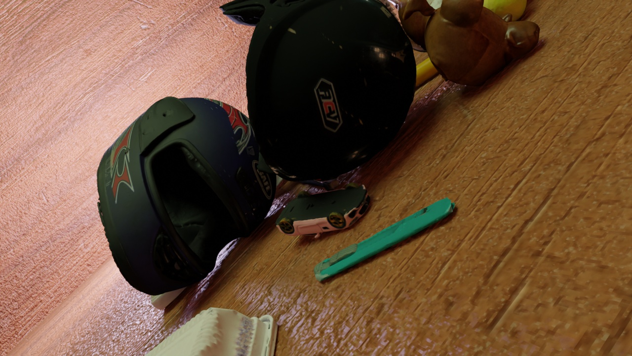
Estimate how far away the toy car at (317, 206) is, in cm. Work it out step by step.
Endpoints: (276, 220), (369, 203)
Real size ≈ 10.5 cm
Size in the image = √((369 − 276)² + (220 − 203)²) = 95 px
Focal length ≈ 450 px
Distance = focal length × real size ÷ size in the image = 450 × 10.5 ÷ 95 = 49.7 cm
